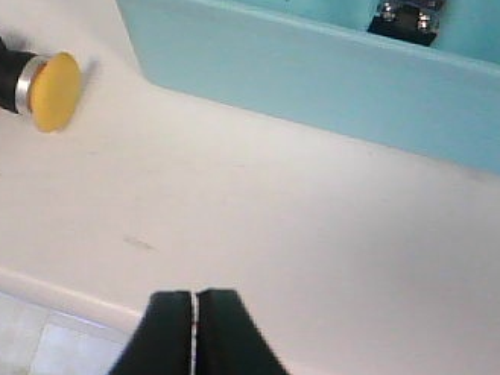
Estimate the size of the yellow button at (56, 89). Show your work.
Real size ≈ 3.8 cm
Opposite edges: (43, 129), (68, 54)
Size in the image = √((68 − 43)² + (129 − 54)²) = 79 px
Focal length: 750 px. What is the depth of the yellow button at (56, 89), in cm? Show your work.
Depth = focal length × real size / size in the image = 750 × 3.8 / 79 = 36.1 cm
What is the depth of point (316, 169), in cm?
36.8
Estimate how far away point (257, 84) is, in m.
0.343
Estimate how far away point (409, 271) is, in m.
0.351
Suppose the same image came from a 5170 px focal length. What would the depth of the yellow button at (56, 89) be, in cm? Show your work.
Depth = focal length × real size / size in the image = 5170 × 3.8 / 79 = 248.7 cm
